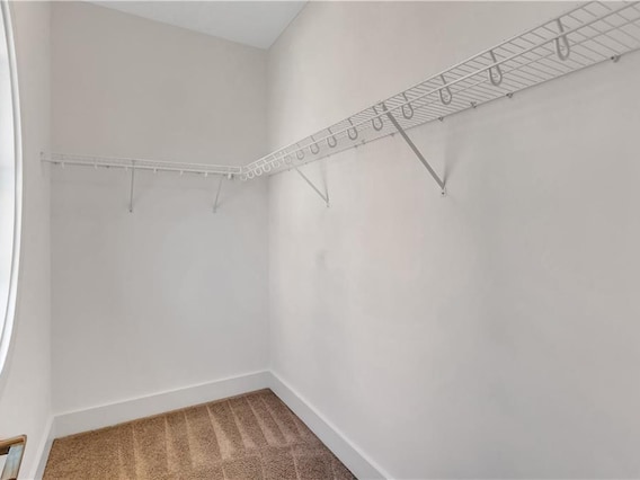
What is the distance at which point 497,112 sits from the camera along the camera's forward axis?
1176 millimetres

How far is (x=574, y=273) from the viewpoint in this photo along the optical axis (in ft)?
3.22

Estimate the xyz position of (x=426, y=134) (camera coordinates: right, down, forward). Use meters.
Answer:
(0.44, -0.43, 1.45)

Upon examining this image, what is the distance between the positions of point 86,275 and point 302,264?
1.41 m

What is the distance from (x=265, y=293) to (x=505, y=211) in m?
2.19

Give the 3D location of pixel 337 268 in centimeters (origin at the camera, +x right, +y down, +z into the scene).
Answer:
(10, 17, 207)

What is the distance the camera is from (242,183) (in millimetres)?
2885

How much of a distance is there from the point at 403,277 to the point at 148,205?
1922 mm

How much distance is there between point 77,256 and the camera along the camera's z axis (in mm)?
2376

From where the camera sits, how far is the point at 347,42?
1934 millimetres

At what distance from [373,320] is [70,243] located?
77.8 inches

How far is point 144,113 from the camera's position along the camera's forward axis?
2.56m

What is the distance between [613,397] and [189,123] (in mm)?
2795

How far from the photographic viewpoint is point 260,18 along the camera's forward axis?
8.34 ft

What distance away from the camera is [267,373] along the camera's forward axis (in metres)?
2.96

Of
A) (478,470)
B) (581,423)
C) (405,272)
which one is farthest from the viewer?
(405,272)

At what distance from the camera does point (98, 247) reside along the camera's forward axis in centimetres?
244

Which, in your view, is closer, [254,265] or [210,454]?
[210,454]

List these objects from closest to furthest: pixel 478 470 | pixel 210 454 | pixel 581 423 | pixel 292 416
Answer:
pixel 581 423
pixel 478 470
pixel 210 454
pixel 292 416

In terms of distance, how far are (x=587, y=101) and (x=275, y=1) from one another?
2099mm

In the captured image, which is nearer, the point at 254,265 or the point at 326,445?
the point at 326,445

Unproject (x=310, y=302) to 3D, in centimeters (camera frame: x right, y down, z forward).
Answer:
(-6, 41, 237)

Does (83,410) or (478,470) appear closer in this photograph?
(478,470)
